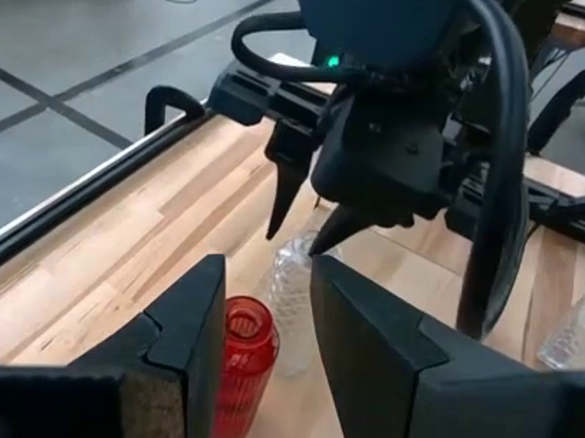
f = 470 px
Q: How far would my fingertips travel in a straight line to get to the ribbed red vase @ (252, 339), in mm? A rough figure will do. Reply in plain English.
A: Around 178 millimetres, I'd say.
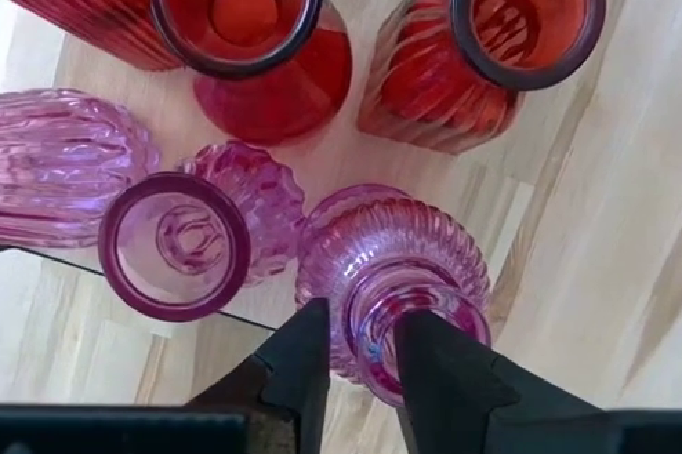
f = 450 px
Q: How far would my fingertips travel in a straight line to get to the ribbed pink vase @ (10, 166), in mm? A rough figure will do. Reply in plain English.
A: Around 122 millimetres, I'd say.
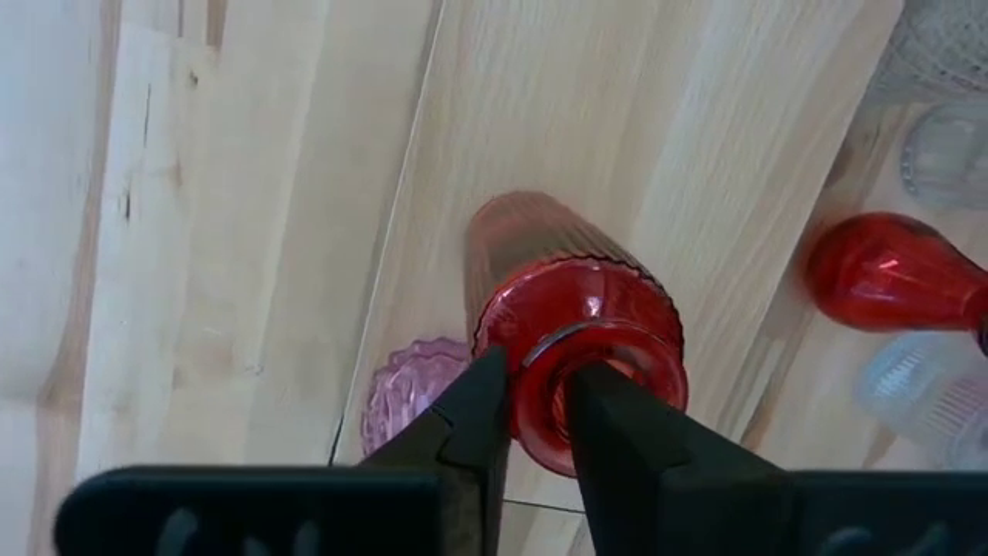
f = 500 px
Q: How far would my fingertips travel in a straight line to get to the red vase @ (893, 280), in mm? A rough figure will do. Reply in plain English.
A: Around 242 millimetres, I'd say.
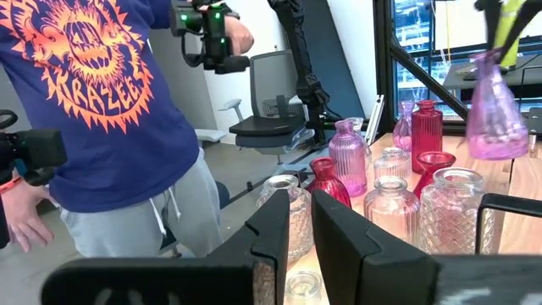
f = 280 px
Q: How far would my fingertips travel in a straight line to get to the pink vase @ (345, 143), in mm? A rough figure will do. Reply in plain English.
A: Around 372 millimetres, I'd say.
